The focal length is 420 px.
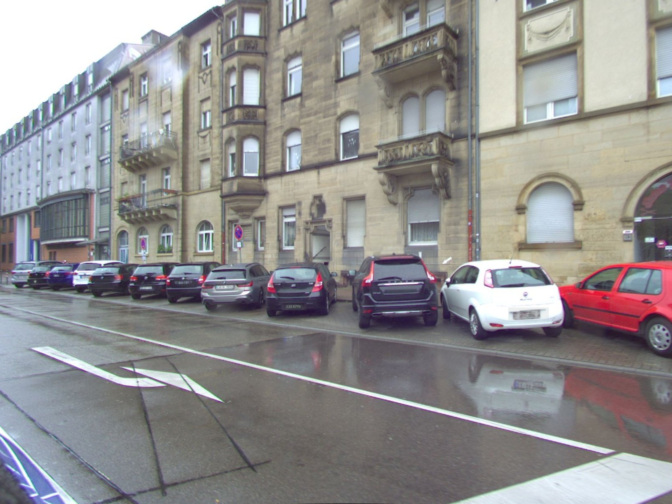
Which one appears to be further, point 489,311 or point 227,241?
point 227,241

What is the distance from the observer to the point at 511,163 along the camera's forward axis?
44.2 feet

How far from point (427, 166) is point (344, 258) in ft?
17.9

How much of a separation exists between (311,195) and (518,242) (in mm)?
9507

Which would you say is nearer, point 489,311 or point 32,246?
point 489,311

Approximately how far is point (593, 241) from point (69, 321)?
14.5 meters

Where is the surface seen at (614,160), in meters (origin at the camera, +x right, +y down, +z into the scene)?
(7.85, -2.50, 11.56)

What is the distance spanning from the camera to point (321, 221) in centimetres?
1915

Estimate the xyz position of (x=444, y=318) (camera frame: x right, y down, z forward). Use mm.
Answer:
(2714, 1611, 10421)

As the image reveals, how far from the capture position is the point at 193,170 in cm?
2619

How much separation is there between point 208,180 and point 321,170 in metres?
9.28

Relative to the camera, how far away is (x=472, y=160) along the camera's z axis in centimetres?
1430

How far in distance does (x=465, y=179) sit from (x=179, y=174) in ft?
61.6

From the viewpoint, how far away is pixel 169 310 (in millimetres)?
14335

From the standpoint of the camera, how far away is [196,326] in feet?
50.9

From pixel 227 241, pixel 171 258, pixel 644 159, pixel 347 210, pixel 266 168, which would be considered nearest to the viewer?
pixel 644 159

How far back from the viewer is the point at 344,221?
59.9 feet

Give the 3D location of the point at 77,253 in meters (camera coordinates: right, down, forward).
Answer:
(-23.49, 0.16, 38.84)

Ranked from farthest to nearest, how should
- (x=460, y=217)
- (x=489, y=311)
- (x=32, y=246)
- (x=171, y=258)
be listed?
(x=32, y=246), (x=171, y=258), (x=460, y=217), (x=489, y=311)

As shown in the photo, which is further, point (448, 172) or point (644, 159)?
point (448, 172)

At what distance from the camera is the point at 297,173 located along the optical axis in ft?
65.7

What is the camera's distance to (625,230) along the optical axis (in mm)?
11418

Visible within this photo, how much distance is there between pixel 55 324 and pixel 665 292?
1262 centimetres
